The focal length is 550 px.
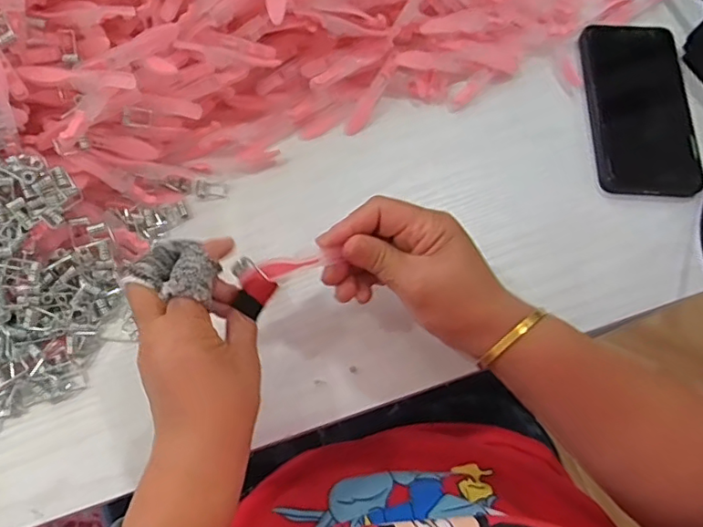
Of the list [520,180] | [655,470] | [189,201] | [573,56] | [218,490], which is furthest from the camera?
[573,56]

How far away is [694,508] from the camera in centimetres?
34.5

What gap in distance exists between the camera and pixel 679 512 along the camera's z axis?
1.141 ft

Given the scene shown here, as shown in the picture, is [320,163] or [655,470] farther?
[320,163]

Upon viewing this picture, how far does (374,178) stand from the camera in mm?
457

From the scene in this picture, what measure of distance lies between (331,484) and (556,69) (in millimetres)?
393

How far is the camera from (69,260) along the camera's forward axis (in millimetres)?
363

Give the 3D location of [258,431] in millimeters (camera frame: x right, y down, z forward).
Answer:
(-63, 111, 353)

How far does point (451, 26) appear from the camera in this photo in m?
0.487

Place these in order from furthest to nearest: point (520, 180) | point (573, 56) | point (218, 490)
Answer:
1. point (573, 56)
2. point (520, 180)
3. point (218, 490)

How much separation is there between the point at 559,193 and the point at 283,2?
0.257 metres

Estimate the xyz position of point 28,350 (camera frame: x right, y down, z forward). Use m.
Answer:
(-0.220, 0.059, 0.342)

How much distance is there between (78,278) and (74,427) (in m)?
0.104

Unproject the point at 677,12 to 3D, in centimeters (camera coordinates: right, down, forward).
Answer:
(28.6, -22.5, 55.8)

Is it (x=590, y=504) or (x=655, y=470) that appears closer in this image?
(x=655, y=470)

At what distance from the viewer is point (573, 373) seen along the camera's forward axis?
14.12 inches

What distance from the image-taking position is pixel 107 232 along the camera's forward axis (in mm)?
368

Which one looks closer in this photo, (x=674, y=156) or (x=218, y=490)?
(x=218, y=490)

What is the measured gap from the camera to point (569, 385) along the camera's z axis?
0.358 metres

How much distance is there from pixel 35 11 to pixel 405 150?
294 millimetres

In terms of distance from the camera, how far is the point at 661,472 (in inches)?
13.65

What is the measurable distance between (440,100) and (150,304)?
12.14 inches

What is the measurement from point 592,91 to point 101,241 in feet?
1.368
